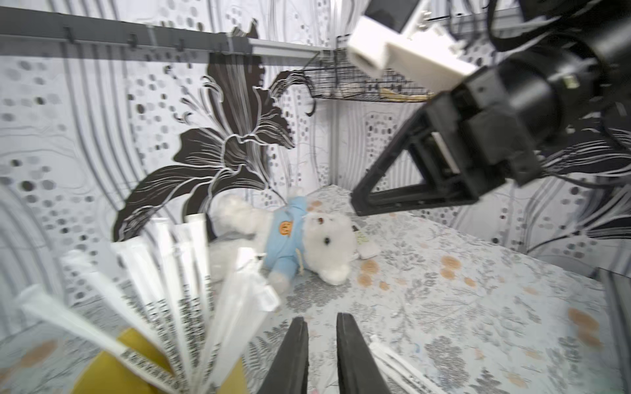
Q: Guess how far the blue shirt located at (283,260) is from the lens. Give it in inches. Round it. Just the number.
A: 17
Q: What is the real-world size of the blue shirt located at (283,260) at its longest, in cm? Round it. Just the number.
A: 15
